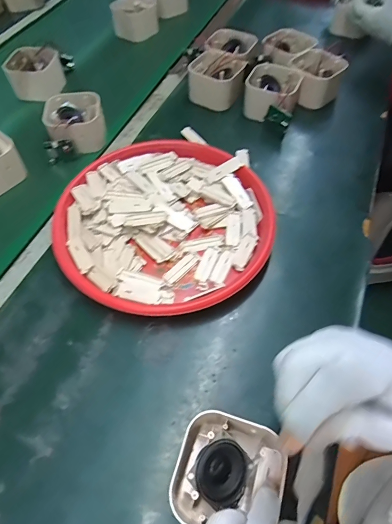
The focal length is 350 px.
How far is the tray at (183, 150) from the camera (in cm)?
49.2
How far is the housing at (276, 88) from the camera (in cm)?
63.4
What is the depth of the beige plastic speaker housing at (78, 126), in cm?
60.0
